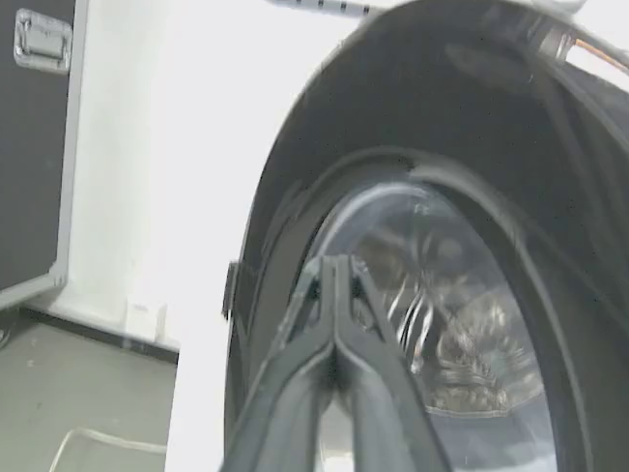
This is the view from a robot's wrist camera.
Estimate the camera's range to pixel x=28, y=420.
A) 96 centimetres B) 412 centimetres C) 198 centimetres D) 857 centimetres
A
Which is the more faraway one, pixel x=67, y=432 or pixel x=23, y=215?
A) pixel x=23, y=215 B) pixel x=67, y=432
A
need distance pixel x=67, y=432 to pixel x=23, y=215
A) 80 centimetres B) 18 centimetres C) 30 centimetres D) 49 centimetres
D
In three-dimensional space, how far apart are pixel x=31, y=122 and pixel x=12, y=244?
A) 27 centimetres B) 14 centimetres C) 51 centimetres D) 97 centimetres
A
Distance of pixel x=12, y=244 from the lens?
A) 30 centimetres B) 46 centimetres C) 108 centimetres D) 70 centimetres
C
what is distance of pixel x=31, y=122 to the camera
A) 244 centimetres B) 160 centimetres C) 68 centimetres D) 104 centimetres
D
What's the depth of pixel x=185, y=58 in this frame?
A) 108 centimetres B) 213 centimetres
A
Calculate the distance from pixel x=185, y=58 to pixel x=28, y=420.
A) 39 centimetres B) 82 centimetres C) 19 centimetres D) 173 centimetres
B
